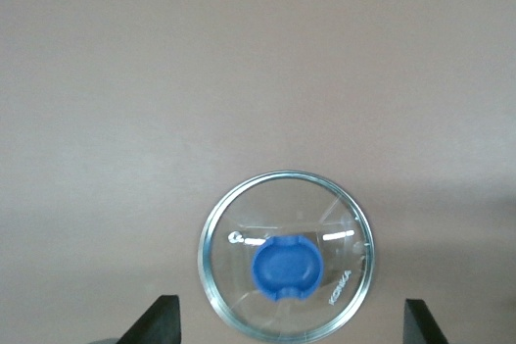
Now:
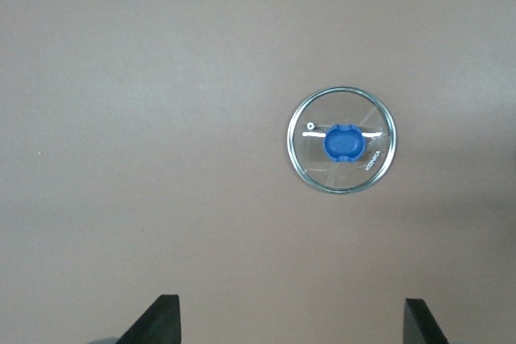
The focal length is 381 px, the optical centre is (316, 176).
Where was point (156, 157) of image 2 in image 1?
out of view
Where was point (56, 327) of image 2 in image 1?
out of view
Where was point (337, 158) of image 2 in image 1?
[277, 292]
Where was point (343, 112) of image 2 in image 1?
[288, 210]
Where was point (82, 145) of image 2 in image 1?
out of view
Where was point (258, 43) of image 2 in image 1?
[152, 112]
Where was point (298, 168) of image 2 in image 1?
[219, 303]
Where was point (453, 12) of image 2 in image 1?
[443, 55]
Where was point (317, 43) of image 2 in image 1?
[243, 108]
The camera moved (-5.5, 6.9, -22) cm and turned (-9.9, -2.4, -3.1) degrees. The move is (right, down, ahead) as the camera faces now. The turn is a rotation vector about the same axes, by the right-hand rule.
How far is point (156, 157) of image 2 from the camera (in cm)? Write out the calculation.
Match in image 1: out of view, so can't triangulate
Depth by eye ≈ 61.6 cm
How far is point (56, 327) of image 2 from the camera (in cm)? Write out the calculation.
Match in image 1: out of view, so can't triangulate
Depth by eye ≈ 66.0 cm
